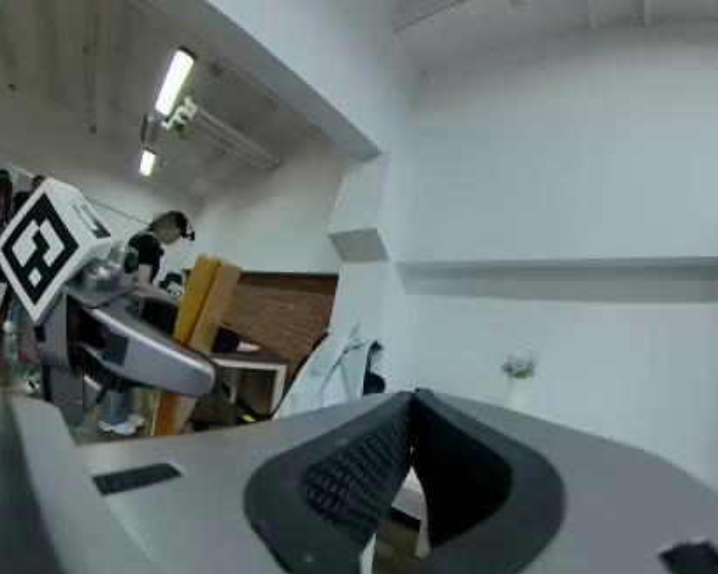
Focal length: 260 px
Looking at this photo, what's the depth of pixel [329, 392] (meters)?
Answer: ~1.04 m
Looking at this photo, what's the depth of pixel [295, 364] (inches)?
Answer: ~85 in
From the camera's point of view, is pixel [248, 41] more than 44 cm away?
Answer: yes
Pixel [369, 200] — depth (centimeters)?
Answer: ~149 cm
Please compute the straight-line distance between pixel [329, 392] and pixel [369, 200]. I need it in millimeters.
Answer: ~1031 mm
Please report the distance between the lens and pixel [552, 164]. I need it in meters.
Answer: ~0.97 m
